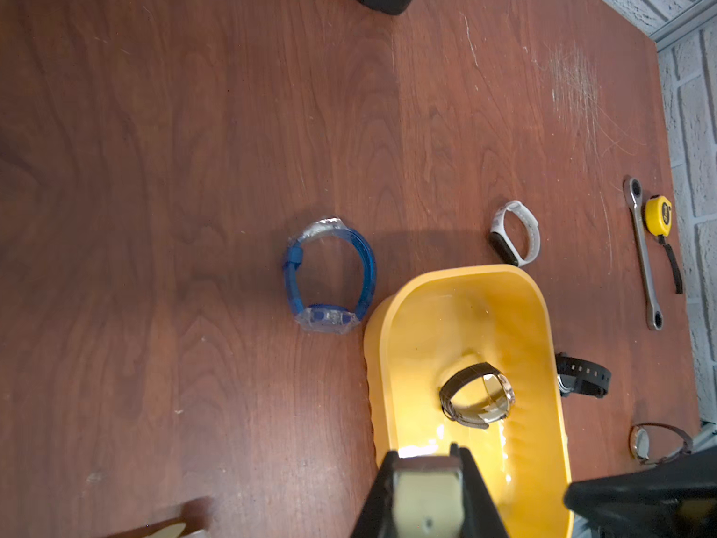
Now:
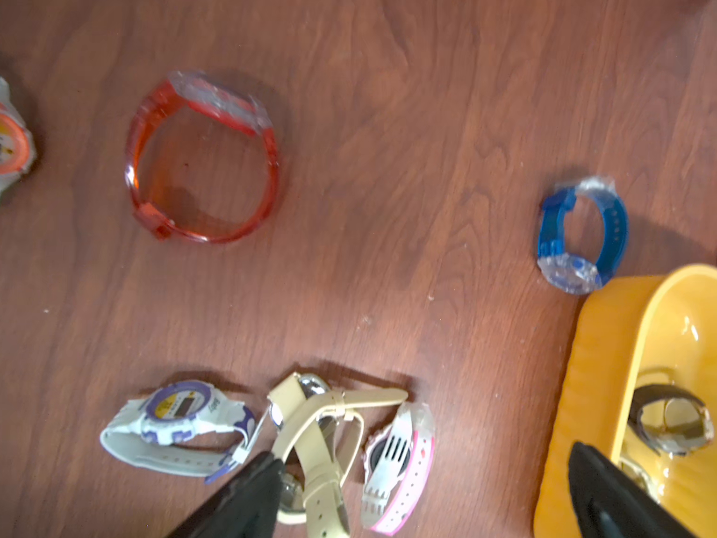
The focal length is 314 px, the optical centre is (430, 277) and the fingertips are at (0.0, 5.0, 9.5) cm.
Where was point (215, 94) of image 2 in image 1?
out of view
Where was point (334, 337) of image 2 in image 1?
[50, 520]
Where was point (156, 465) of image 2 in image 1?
out of view
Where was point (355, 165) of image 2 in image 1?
out of view
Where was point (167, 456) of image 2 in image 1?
out of view
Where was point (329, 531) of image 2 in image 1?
out of view
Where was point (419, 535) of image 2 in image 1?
out of view
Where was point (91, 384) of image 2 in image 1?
out of view
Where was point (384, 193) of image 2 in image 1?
[60, 332]
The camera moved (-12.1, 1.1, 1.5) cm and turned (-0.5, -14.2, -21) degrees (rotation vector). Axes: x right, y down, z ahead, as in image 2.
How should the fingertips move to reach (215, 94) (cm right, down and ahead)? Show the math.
In image 1: out of view, so can't triangulate
Depth ≈ 14.2 cm
Right of the camera ≈ -9.7 cm
Down from the camera ≈ -7.8 cm
From the fingertips = (right, down, depth) − fingertips = (-9.7, -7.8, 14.2) − (0.0, 5.0, 9.5) = (-9.7, -12.8, 4.7) cm
Between the fingers? no
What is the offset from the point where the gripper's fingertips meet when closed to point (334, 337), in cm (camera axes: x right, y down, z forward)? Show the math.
In image 1: (50, 520)
Lens distortion: small
Corrected for the turn = (50, 520) rotated by (0.5, 14.2, 21) degrees = (158, 356)
Disparity in x = 158 − 334 = -176 px
Pixels from centre = 158 − 430 = -272 px
Depth = (focal length × move right − pixels from centre × move ahead) / disparity = (314 × (-12.1) − (-272) × 1.5) / (-176) = (-3799.4 − (-408)) / (-176) = -3391.4 / (-176) = 19.3 cm
Right of the camera ≈ -5.9 cm
Down from the camera ≈ 3.4 cm
From the fingertips = (right, down, depth) − fingertips = (-5.9, 3.4, 19.3) − (0.0, 5.0, 9.5) = (-5.9, -1.6, 9.8) cm
Between the fingers? no
